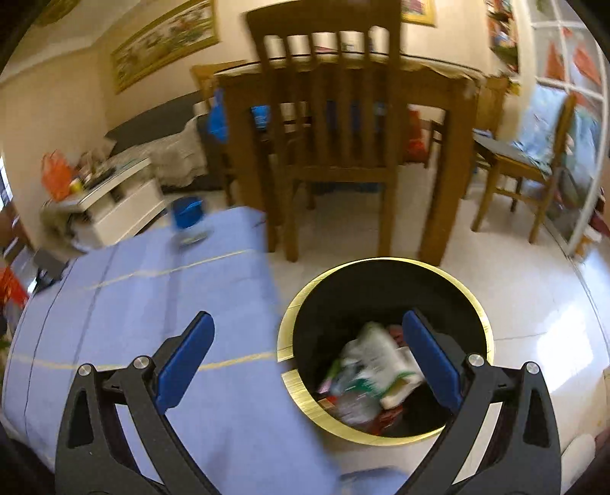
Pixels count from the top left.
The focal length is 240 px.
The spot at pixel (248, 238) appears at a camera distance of 340 millimetres.
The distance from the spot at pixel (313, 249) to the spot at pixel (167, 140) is 1810 millimetres.
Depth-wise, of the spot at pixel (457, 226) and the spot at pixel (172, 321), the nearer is the spot at pixel (172, 321).
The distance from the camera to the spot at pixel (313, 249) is 1033 millimetres.
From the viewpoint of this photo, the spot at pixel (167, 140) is 1744 millimetres away.
